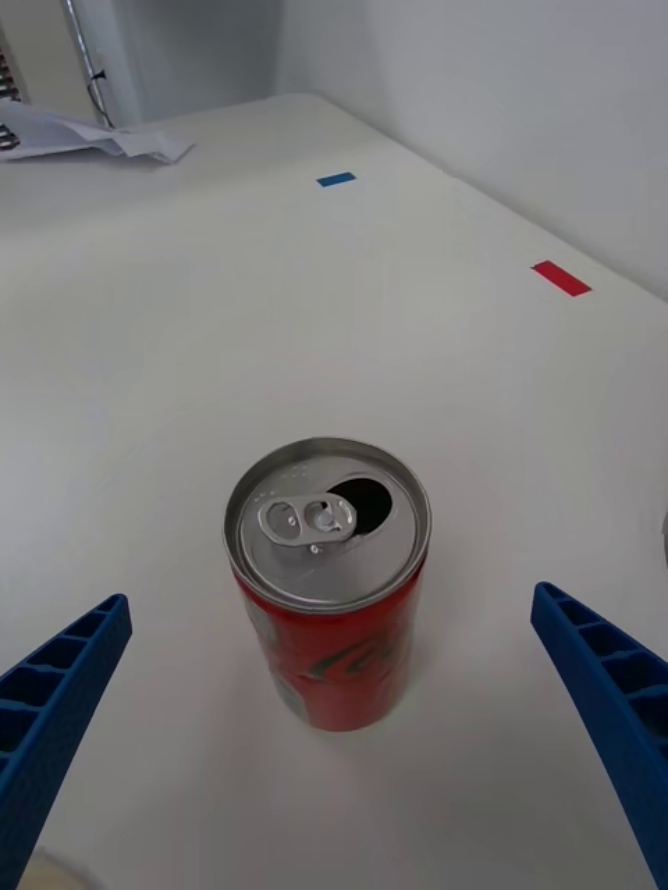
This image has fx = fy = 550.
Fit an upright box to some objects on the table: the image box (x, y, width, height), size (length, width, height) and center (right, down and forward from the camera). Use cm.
- red soda can: [224, 438, 207, 293], [4.9, 4.9, 10.7], [0.1, 5.2, 17.3] cm

